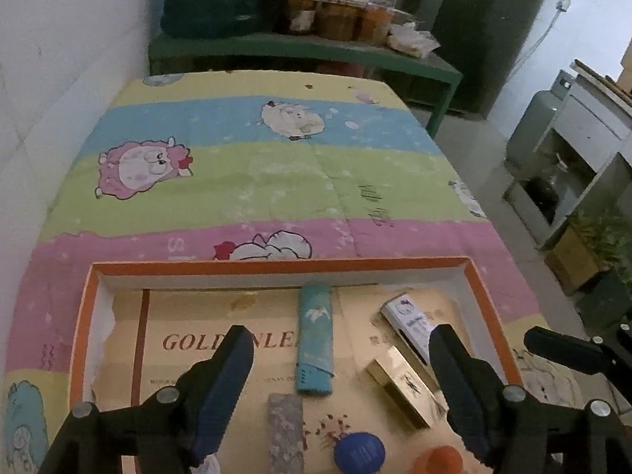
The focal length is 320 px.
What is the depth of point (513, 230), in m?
1.260
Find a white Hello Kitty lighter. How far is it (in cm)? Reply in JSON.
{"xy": [412, 325], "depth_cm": 22.7}
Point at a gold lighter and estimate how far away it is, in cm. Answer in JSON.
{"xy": [399, 385], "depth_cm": 18.8}
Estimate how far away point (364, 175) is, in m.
0.356
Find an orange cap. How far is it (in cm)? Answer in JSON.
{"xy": [436, 466], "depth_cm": 16.2}
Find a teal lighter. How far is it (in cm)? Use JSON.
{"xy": [314, 341], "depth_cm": 20.2}
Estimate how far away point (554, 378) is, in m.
0.236
